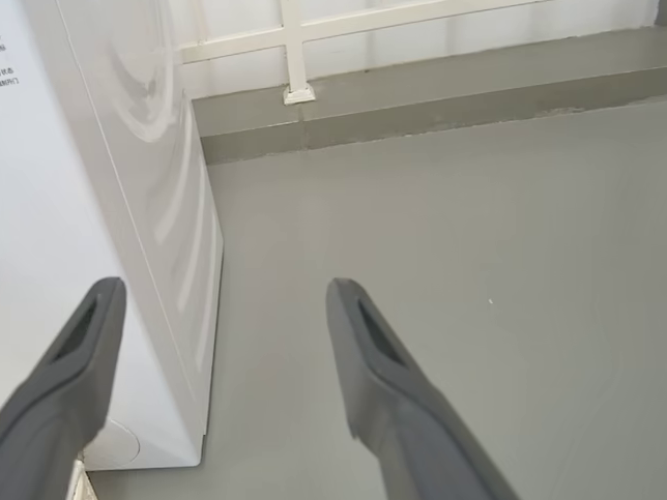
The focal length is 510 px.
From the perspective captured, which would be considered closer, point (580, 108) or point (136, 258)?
point (136, 258)

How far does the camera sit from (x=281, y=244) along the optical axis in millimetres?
890

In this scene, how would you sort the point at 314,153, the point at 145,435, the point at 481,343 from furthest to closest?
the point at 314,153, the point at 481,343, the point at 145,435

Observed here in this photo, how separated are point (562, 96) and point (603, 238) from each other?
1.508 feet

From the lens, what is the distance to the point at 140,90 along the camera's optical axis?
18.30 inches

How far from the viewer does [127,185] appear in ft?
1.29

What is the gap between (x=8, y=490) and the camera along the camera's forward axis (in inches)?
2.15

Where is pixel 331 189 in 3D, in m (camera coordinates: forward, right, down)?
(1.030, -0.006, -0.117)

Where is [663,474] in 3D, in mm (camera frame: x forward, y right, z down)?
(541, 301, 210)

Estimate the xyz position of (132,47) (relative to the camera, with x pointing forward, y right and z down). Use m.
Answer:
(0.451, -0.187, -0.193)

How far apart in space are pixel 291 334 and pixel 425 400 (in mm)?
646

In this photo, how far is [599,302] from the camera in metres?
0.73

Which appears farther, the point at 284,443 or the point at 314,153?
the point at 314,153

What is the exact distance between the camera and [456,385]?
2.079 feet

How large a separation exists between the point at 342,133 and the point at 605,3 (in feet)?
2.25

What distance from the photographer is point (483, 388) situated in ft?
2.06

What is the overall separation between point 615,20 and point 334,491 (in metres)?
1.30

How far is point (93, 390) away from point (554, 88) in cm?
123.6

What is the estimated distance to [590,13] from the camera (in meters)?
1.34

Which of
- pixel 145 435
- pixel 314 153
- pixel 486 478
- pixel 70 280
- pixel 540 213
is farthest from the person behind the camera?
pixel 314 153

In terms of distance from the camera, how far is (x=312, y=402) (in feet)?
2.03

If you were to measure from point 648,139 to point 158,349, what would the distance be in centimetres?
99.0

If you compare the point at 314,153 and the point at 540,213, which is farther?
the point at 314,153
